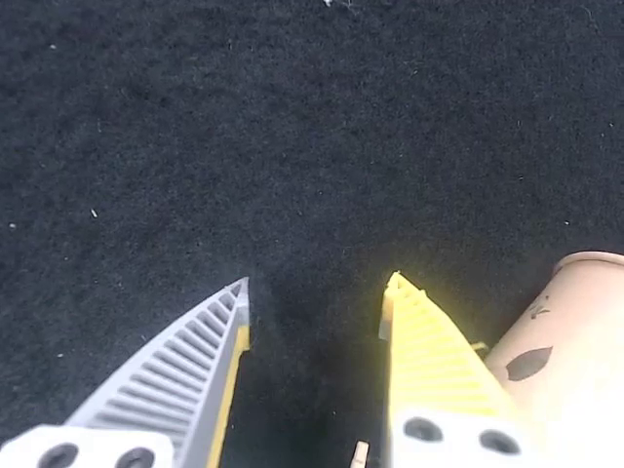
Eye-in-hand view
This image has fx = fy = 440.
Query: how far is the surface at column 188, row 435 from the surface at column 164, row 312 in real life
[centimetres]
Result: about 7.0 cm
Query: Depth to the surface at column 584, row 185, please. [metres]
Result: about 0.194 m
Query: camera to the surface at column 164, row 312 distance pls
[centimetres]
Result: about 14.0 cm
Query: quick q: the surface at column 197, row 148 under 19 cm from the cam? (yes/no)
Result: yes
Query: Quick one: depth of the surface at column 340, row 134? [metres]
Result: about 0.163 m
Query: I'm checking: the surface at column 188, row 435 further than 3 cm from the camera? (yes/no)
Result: yes
